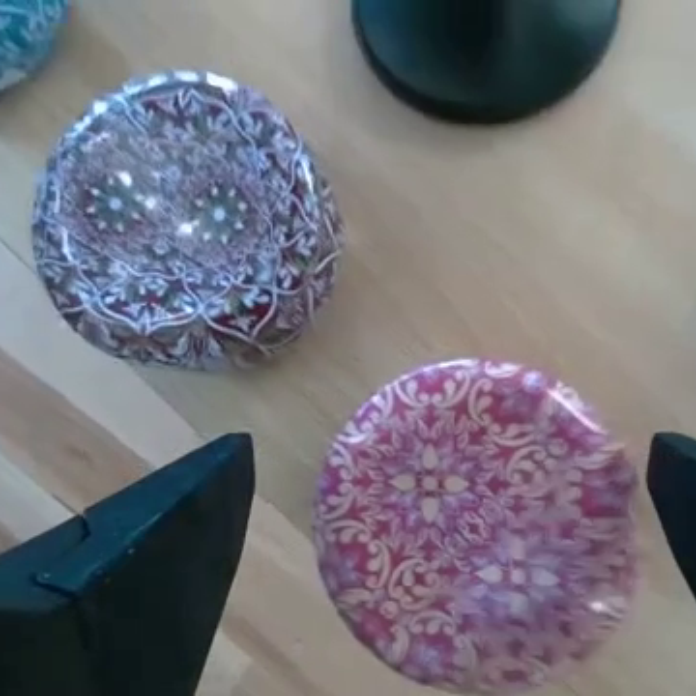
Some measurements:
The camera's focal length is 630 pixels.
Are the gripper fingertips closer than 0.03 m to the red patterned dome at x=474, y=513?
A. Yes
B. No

A

